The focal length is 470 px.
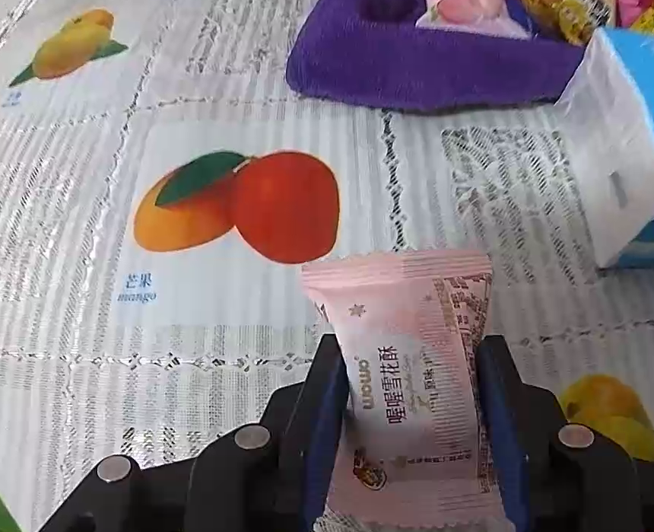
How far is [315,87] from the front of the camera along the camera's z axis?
0.648 feet

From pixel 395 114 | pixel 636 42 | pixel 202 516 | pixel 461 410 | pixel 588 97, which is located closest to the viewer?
pixel 202 516

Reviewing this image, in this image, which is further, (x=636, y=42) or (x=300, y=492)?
(x=636, y=42)

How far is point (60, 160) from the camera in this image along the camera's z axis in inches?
7.73

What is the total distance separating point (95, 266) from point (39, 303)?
3.0 centimetres

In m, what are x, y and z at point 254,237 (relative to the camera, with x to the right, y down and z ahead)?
(-0.027, -0.010, 0.172)

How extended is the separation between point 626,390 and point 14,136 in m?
0.307

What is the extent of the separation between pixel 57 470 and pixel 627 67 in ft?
0.813

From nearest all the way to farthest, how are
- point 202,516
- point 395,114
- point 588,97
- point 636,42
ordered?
point 202,516 < point 636,42 < point 588,97 < point 395,114

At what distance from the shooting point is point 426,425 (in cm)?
10.3

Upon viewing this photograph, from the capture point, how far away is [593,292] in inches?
6.05

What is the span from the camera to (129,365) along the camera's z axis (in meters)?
0.151

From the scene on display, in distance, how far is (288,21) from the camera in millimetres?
236

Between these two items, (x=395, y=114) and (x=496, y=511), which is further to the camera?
(x=395, y=114)

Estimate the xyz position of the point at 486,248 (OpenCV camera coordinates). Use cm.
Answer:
(5.8, -0.6, 16.6)

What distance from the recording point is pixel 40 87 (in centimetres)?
22.5

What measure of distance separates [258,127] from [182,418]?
0.404ft

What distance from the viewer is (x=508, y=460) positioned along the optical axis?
76mm

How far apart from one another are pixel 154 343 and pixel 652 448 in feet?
0.574

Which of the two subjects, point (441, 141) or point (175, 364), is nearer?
point (175, 364)

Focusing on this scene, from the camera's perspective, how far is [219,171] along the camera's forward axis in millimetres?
187

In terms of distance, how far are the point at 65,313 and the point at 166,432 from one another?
62 mm

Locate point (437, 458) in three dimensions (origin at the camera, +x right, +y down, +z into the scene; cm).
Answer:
(2.5, 4.6, 10.3)
